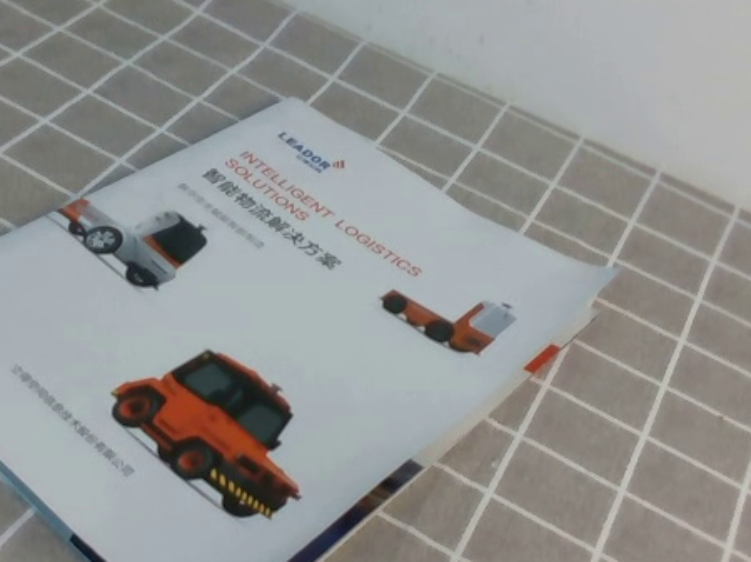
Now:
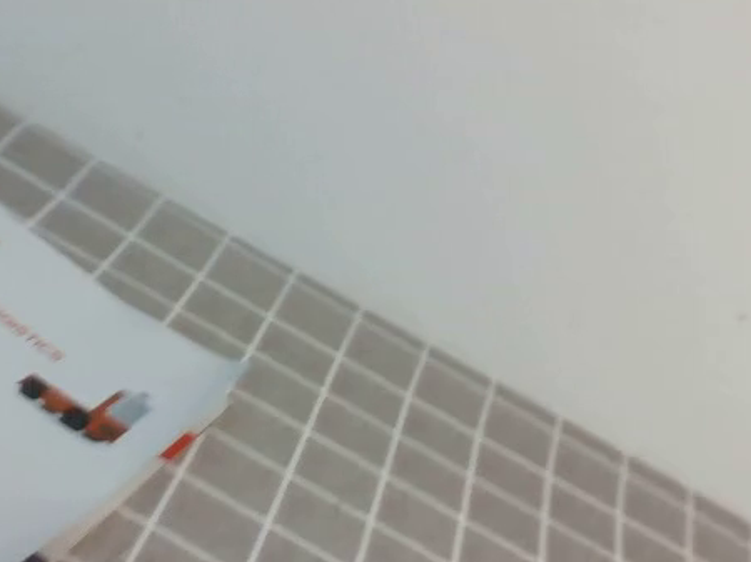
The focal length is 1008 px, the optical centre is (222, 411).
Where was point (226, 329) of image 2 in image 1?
[585, 236]
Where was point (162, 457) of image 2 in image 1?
[527, 370]
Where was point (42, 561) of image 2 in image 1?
[417, 467]
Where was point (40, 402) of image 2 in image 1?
[403, 317]
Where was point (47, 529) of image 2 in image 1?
[420, 436]
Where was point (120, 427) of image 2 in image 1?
[485, 338]
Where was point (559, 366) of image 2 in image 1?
out of view
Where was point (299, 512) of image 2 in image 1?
[678, 426]
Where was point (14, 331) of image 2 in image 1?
[372, 249]
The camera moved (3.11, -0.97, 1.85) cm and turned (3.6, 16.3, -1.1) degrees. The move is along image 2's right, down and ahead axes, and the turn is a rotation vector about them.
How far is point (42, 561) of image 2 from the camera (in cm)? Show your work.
Same point in image 1: (417, 467)
Lens distortion: small
With the camera's turn undone = (417, 467) rotated by (-3.6, -16.3, 1.1) degrees = (126, 531)
Shift in x = 126 - 42 = 84 px
Pixels from centre = 126 - 222 = -96 px
Depth = (focal length * move right - pixels from centre * move ahead) / shift = (1008 * 3.11 - (-96) * 1.85) / 84 = (3134.88 - (-177.6)) / 84 = 3312.48 / 84 = 39.4 cm
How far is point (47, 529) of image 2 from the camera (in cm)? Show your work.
Same point in image 1: (420, 436)
Lens distortion: small
With the camera's turn undone = (420, 436) rotated by (-3.6, -16.3, 1.1) degrees = (129, 500)
Shift in x = 129 - 47 = 82 px
Pixels from centre = 129 - 222 = -93 px
Depth = (focal length * move right - pixels from centre * move ahead) / shift = (1008 * 3.11 - (-93) * 1.85) / 82 = (3134.88 - (-172.05)) / 82 = 3306.93 / 82 = 40.3 cm
